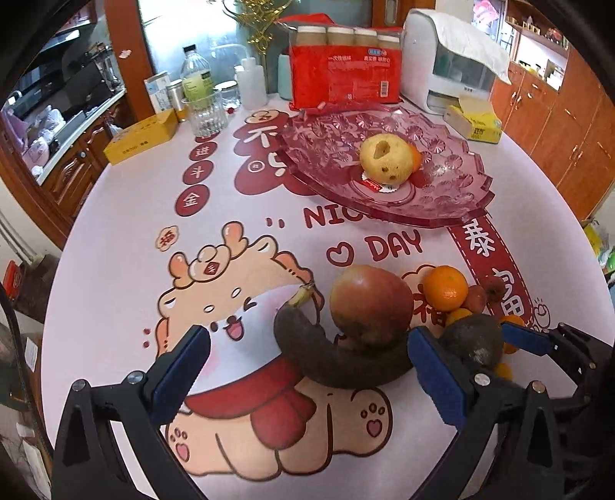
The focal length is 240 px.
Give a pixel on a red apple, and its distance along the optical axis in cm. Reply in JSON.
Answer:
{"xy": [371, 304], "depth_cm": 15.6}

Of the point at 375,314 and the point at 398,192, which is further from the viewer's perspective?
the point at 398,192

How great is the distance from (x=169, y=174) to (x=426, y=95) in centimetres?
58.5

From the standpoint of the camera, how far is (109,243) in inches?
10.53

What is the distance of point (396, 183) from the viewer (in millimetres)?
269

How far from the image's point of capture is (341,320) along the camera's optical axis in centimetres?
16.9

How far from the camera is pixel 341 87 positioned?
396mm

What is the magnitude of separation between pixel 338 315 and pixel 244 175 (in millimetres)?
251

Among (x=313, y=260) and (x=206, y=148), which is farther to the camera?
(x=206, y=148)

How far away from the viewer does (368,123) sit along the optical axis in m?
0.33

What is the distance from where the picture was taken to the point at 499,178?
1.083 feet

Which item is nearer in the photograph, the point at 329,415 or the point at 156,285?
the point at 329,415

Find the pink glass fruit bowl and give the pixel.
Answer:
(454, 181)

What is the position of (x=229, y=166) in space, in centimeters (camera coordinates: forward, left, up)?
(33.4, 12.0, 14.7)

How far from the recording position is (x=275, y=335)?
18.6 centimetres

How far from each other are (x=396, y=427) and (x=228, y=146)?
1.514 ft

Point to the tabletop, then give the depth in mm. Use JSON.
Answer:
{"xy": [127, 231], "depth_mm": 277}

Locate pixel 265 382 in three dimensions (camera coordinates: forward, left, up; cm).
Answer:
(18.1, 3.4, -10.3)

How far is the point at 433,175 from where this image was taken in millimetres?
292

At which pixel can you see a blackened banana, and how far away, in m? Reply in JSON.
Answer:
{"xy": [338, 362], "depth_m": 0.163}

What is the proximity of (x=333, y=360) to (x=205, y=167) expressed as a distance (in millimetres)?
341
